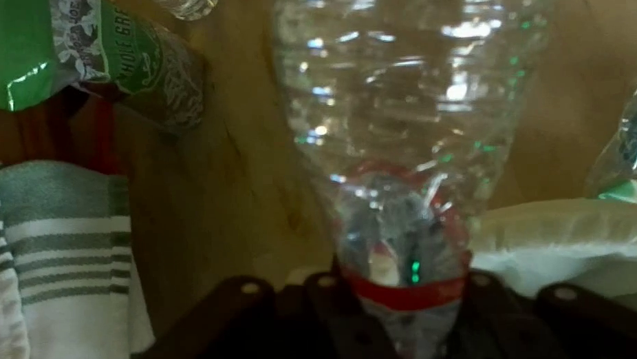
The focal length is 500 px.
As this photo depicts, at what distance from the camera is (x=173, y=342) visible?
0.325ft

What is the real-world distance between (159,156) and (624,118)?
406 millimetres

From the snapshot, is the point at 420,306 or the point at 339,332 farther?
the point at 420,306

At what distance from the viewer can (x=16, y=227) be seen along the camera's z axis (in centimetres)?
34.7

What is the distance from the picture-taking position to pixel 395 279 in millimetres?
127

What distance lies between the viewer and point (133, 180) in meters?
0.526

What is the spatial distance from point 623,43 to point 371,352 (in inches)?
14.83

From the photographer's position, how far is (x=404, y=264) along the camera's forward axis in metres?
0.126

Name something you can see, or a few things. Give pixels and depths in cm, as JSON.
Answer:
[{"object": "green-topped plastic food bag", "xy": [119, 45], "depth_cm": 38.2}, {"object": "red-edged label", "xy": [388, 220], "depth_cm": 12.5}]

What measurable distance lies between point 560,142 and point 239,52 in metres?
0.296

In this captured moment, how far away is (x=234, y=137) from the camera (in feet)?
1.602

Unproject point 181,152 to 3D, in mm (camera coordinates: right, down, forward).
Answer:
(-140, -27, 509)

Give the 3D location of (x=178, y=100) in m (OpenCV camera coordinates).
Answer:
(-0.128, -0.072, 0.459)

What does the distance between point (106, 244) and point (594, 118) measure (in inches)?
14.42

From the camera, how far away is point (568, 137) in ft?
1.257

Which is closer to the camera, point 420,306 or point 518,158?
point 420,306

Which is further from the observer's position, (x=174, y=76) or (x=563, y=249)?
(x=174, y=76)

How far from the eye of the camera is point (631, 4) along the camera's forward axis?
382 mm
